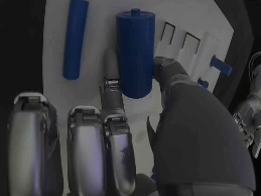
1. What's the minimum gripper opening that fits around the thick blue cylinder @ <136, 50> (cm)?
~3.3 centimeters
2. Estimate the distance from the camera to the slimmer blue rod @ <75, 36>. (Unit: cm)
~9.2 centimeters
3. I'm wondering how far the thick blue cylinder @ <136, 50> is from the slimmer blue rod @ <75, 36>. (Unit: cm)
~4.9 centimeters
